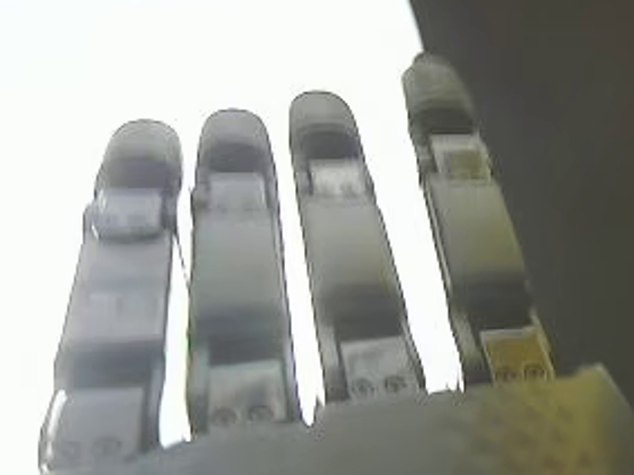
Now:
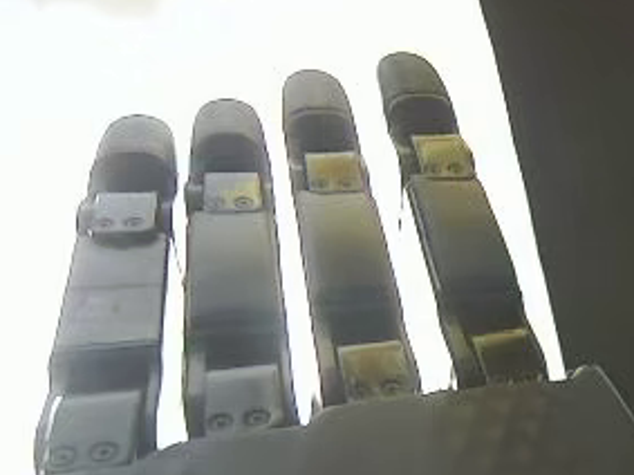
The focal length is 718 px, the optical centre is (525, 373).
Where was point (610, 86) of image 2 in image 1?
[532, 81]
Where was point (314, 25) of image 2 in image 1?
[216, 8]
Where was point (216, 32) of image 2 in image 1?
[102, 13]
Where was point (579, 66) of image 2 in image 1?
[500, 59]
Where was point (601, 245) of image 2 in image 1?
[523, 245]
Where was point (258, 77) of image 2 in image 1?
[152, 64]
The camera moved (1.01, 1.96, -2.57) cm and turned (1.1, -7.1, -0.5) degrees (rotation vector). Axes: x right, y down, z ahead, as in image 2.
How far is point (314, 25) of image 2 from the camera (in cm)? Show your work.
Same point in image 1: (216, 8)
Lens distortion: too large to triangulate
Depth by eye ~ 48.5 cm
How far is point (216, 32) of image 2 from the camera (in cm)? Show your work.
Same point in image 1: (102, 13)
Lens distortion: too large to triangulate
Depth by eye ~ 43.5 cm
